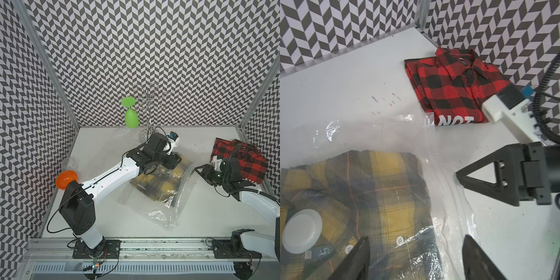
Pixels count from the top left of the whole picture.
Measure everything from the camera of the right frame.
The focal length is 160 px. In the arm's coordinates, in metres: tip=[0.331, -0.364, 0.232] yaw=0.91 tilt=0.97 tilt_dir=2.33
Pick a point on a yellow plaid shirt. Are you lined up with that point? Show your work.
Yellow plaid shirt: pixel (365, 189)
Where the gripper would land if lowered vertically: (381, 233)
Offset right in the image ≈ -0.027 m
Offset up in the image ≈ 0.056 m
Image right, in the arm's axes = (cos(yaw), sin(yaw)) = (cos(0.91), sin(0.91)) = (0.614, 0.790)
Image up, in the arm's axes = (-sin(yaw), cos(yaw)) = (-0.790, 0.614)
Move = offset right × image right + offset up × image up = -0.027 × (0.614, 0.790) + 0.056 × (-0.790, 0.614) = (-0.061, 0.013) m
Target = tip + move = (0.331, -0.364) + (-0.061, 0.013) = (0.270, -0.351) m
Length of the move = √((-0.061)² + 0.013²) = 0.062 m
Lined up (within 0.02 m)? 0.062 ≥ 0.02, so no
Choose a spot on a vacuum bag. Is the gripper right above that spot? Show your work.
Vacuum bag: pixel (447, 201)
Where the gripper would land if lowered vertically: (381, 233)
Offset right in the image ≈ 0.143 m
Offset up in the image ≈ 0.058 m
Image right, in the arm's axes = (cos(yaw), sin(yaw)) = (cos(0.91), sin(0.91)) = (0.614, 0.790)
Image up, in the arm's axes = (-sin(yaw), cos(yaw)) = (-0.790, 0.614)
Move = offset right × image right + offset up × image up = 0.143 × (0.614, 0.790) + 0.058 × (-0.790, 0.614) = (0.042, 0.149) m
Target = tip + move = (0.331, -0.364) + (0.042, 0.149) = (0.373, -0.215) m
Length of the move = √(0.042² + 0.149²) = 0.155 m
Lined up (within 0.02 m)? 0.155 ≥ 0.02, so no
